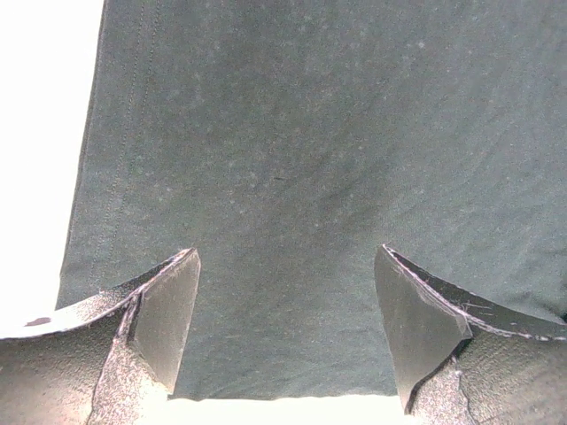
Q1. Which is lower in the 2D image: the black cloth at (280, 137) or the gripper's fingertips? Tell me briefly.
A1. The gripper's fingertips are lower in the 2D image.

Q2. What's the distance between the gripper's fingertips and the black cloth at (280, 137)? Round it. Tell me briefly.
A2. 8 centimeters, roughly.

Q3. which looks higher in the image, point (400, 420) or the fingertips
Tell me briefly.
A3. The fingertips are higher in the image.

